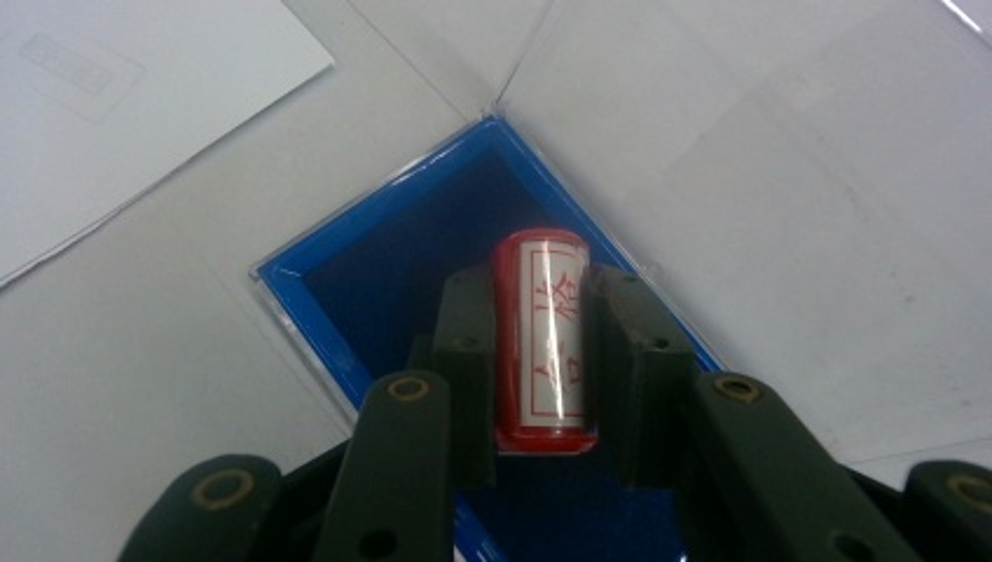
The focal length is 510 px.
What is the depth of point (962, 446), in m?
0.158
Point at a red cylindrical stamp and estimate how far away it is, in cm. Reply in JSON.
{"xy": [541, 256], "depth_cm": 9.3}
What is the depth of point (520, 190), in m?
0.147
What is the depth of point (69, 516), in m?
0.128
